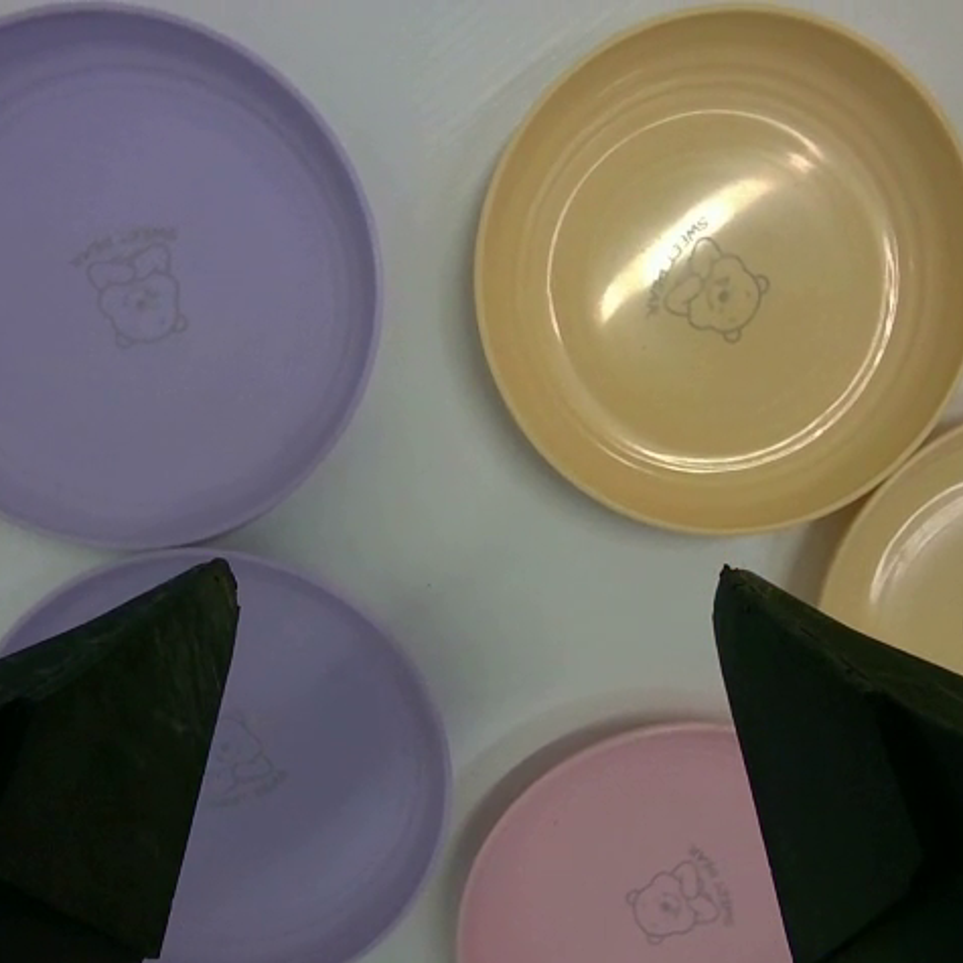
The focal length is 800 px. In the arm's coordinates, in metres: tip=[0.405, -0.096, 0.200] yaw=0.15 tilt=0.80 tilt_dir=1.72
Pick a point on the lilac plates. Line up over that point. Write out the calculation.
Lilac plates: pixel (114, 274)
Spot straight below the gripper: (497, 500)
Gap right in the image ≈ -0.149 m
Gap up in the image ≈ 0.092 m
Image right, in the arm's axes = (cos(yaw), sin(yaw)) = (cos(0.15), sin(0.15)) = (0.989, 0.149)
Image up, in the arm's axes = (-sin(yaw), cos(yaw)) = (-0.149, 0.989)
Move = gap right * image right + gap up * image up = -0.149 * (0.989, 0.149) + 0.092 * (-0.149, 0.989) = (-0.161, 0.069) m
Goal = tip + move = (0.405, -0.096) + (-0.161, 0.069) = (0.244, -0.027) m
Length of the move = sqrt((-0.161)^2 + 0.069^2) = 0.175 m
Lined up before the move (within 0.02 m)? 0.175 >= 0.02, so no
